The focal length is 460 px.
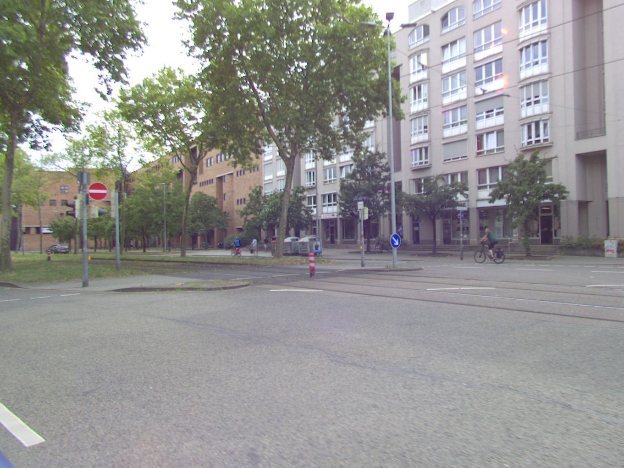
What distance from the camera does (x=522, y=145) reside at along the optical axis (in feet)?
103

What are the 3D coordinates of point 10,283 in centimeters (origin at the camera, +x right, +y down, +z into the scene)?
(-1101, 175, 1787)

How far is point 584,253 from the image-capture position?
27126 millimetres

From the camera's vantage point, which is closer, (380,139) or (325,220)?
(380,139)

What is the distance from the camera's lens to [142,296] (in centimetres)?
1344

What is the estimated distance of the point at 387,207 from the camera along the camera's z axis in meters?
38.1

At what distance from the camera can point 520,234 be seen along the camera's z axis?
32.4 m

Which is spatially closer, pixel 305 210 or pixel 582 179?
pixel 582 179

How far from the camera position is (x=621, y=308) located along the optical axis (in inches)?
325

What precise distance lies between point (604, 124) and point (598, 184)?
12.8ft

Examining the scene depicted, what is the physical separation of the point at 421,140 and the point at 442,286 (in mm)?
28698

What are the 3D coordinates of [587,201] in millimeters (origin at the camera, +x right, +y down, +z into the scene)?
(18619, -2088, 29485)

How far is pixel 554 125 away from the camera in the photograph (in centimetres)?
2977

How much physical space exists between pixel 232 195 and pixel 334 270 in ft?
190

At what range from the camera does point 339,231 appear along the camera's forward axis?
50790 mm

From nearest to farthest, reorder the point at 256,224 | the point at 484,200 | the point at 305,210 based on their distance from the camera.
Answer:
1. the point at 484,200
2. the point at 305,210
3. the point at 256,224

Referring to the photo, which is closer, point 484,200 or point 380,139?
point 484,200

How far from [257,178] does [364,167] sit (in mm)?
31490

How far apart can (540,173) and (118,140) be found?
37.2m

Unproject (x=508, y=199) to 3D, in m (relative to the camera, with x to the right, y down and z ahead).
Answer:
(14.58, -2.47, 32.84)

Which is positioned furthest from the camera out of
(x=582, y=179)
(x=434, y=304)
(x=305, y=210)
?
(x=305, y=210)

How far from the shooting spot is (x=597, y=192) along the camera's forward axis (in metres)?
29.3

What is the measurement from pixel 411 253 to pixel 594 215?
48.9 ft
